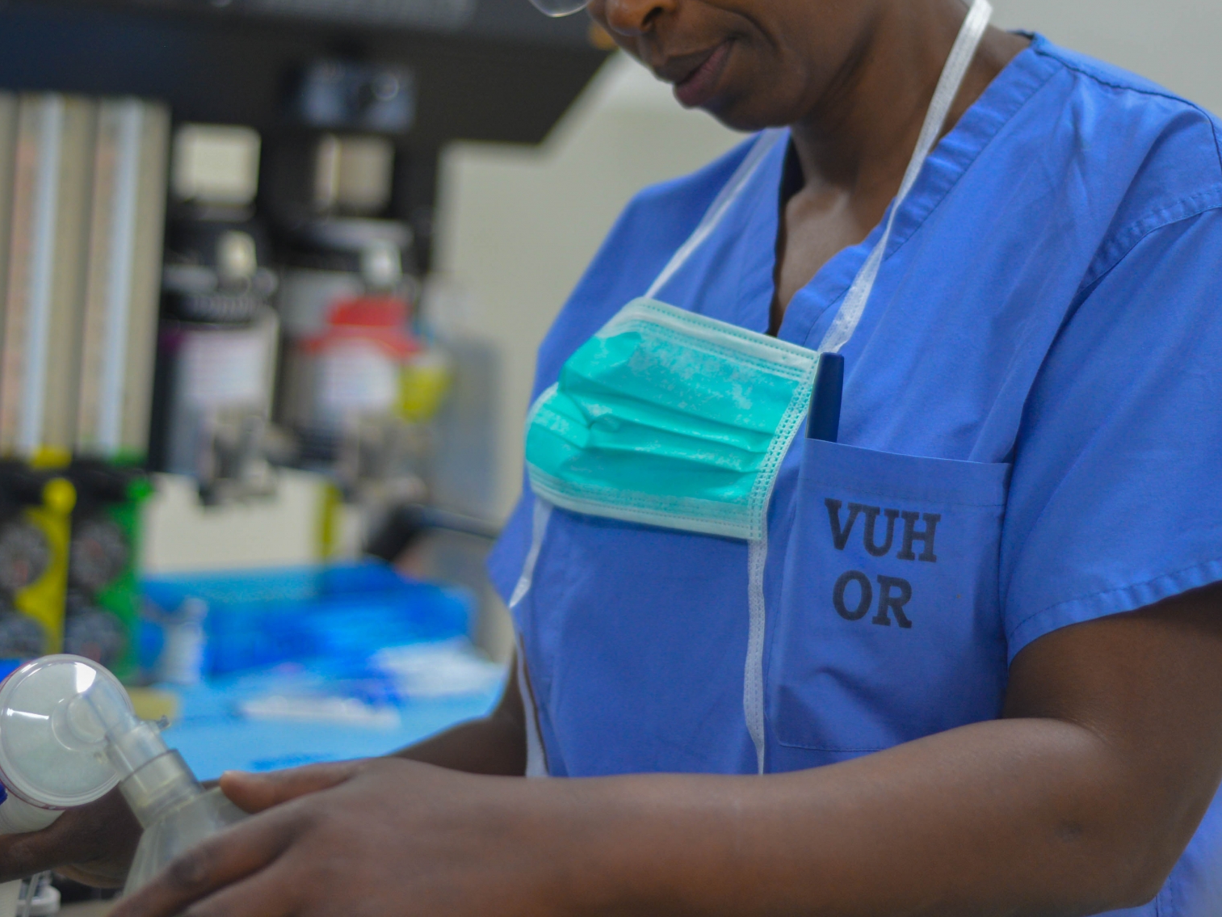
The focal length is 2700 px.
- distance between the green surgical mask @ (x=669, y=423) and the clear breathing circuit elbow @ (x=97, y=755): 30.5 centimetres
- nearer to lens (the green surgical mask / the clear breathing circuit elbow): the clear breathing circuit elbow
